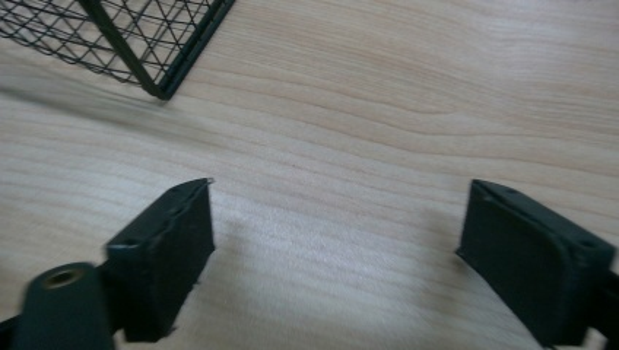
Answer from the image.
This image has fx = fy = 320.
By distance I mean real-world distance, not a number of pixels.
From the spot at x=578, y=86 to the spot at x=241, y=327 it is 16.6cm.
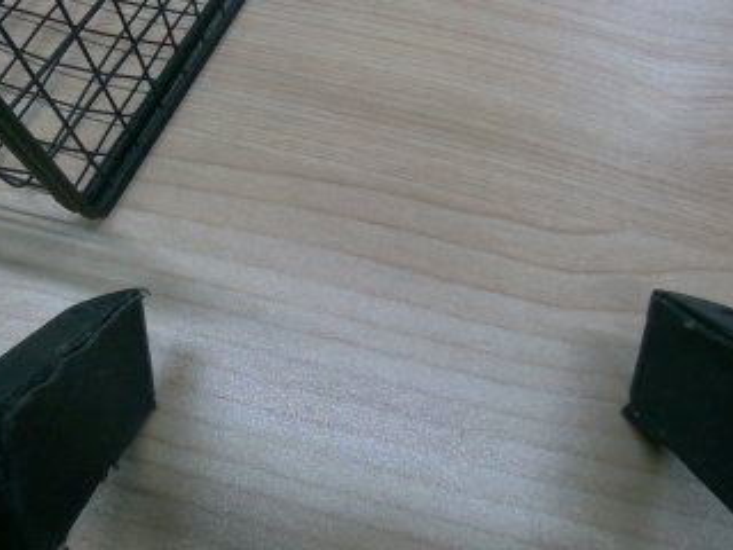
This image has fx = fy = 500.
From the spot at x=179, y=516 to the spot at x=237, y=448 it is 1.5cm.
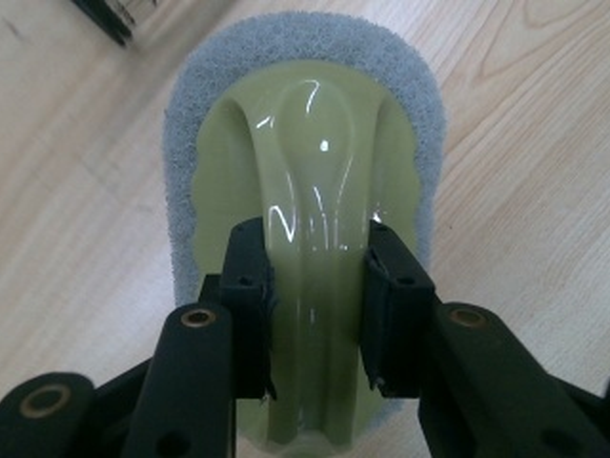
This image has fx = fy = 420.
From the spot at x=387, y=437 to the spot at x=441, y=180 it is 11.0cm.
